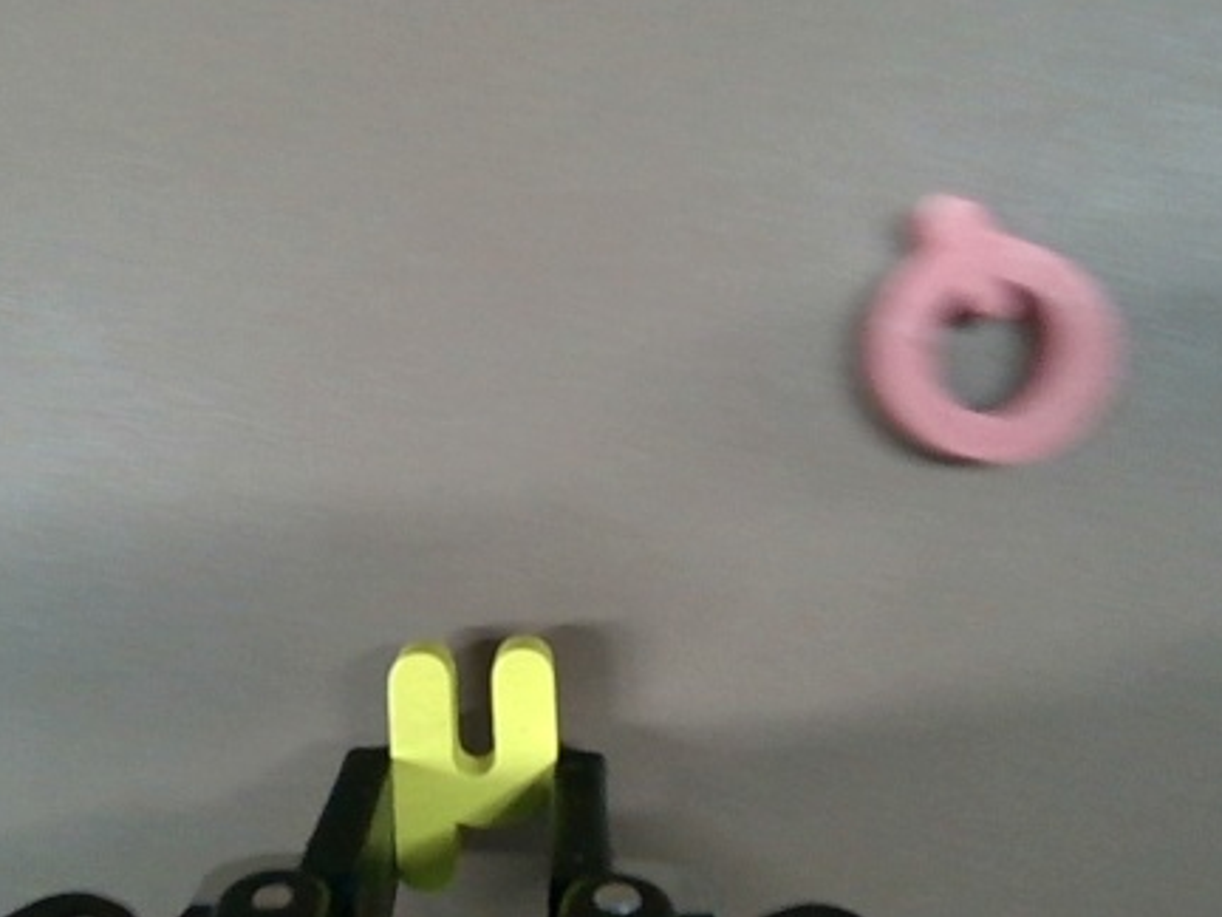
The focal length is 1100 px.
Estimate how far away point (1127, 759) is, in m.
0.162
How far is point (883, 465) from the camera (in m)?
0.164
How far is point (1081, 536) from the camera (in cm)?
16.2
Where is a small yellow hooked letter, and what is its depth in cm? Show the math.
Pixel: (448, 788)
Edge pixels: (391, 767), (555, 758)
Apparent size = √((555 - 391)² + (767 - 758)²) = 164 px
Real size ≈ 2.2 cm
Distance = focal length × real size / apparent size = 1100 × 2.2 / 164 = 14.8 cm
